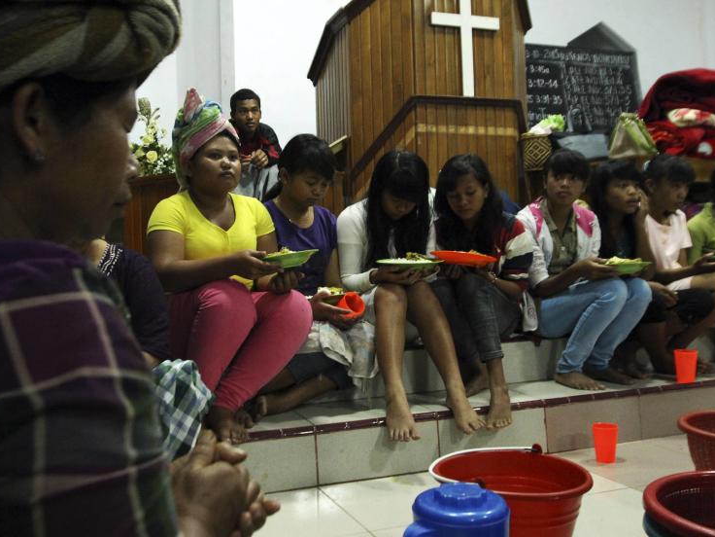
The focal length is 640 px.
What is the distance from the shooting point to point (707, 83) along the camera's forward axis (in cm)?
494

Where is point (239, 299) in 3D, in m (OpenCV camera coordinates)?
(-0.40, 0.10, 2.15)

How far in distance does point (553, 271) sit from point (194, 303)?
1.81 metres

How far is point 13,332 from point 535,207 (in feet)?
9.87

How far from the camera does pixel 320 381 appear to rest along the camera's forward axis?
8.25 ft

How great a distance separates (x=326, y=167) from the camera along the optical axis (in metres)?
2.54

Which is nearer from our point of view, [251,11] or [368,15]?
[368,15]

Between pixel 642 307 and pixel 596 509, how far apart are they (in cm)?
126

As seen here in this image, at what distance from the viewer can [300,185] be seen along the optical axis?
101 inches

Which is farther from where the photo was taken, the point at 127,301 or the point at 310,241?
the point at 310,241

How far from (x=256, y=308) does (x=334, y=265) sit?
0.58m

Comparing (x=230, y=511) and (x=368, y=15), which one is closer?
(x=230, y=511)

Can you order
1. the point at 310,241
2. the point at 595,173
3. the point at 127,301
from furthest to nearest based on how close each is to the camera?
the point at 595,173, the point at 310,241, the point at 127,301

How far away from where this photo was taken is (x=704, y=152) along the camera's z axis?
15.2 feet

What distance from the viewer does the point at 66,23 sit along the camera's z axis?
0.51m

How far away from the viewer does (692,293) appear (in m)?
3.25

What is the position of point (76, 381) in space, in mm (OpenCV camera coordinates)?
(-183, 74, 407)

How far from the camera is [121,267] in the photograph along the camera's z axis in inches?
80.1

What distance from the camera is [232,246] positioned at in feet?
7.76

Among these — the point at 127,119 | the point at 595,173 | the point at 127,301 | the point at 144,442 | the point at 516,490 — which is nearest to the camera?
the point at 144,442

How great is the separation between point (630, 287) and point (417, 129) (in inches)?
65.4

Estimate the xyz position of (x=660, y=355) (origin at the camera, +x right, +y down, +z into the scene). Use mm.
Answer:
(1454, 420, 3210)

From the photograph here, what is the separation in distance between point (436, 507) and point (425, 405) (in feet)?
4.70
